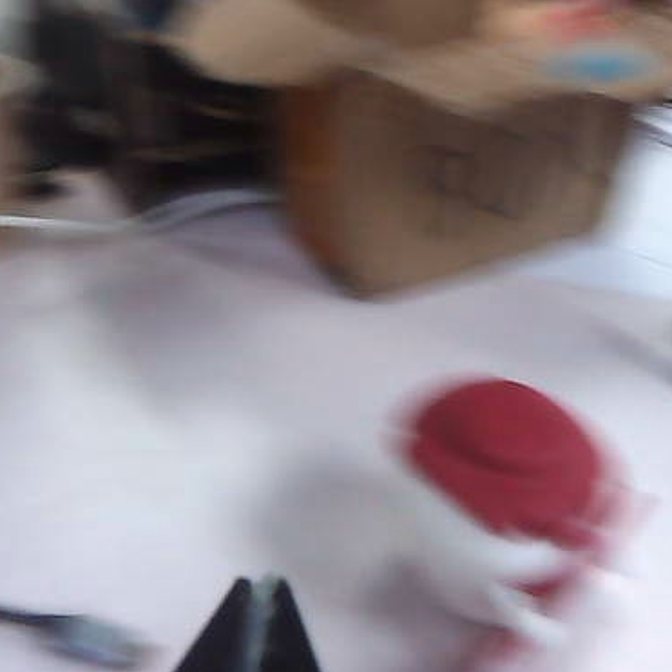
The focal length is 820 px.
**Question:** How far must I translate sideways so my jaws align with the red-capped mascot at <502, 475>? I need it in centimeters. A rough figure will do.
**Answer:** Right: 5cm

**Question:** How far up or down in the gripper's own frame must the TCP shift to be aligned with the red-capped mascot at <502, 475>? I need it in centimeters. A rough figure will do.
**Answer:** Down: 8cm

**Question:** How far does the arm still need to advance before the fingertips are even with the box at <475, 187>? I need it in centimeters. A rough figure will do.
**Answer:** 32cm

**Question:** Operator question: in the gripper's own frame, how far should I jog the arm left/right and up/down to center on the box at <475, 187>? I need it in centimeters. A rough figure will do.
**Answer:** Right: 7cm; down: 8cm

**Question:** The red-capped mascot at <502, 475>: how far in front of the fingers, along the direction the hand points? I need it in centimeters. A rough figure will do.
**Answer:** 11cm

